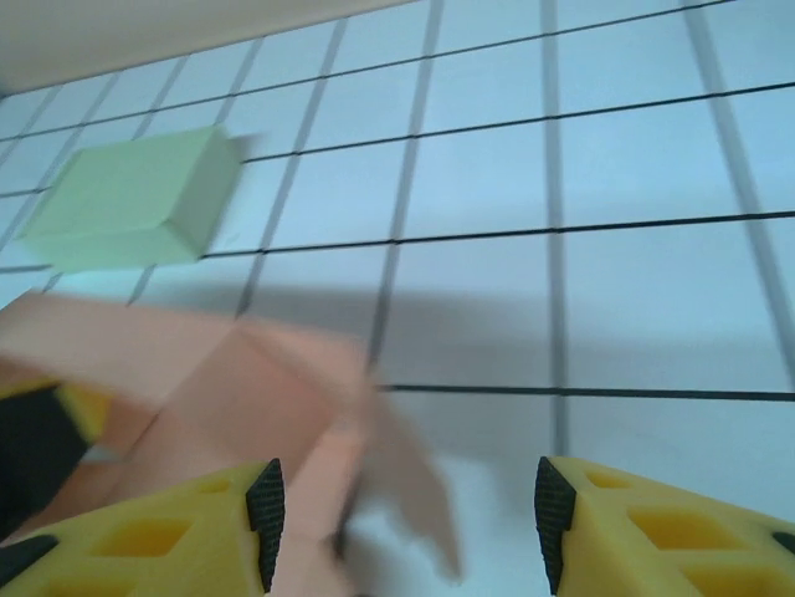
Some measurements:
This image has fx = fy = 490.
How far laterally do the gripper fingers have to travel to be aligned with the paper box seen at [214, 392]? Tell me briefly.
Looks like 5.8 centimeters left.

The green box seen at [131, 204]: how far in front of the fingers, along the direction the hand points? Tell me briefly.
28.4 centimeters.

How far does the hand have to reach forward to get level with the paper box seen at [214, 392]? Tell me briefly.
Something like 5.3 centimeters.

Horizontally speaking, is the green box seen at [131, 204] right of the tool tip? (Y/N)
N

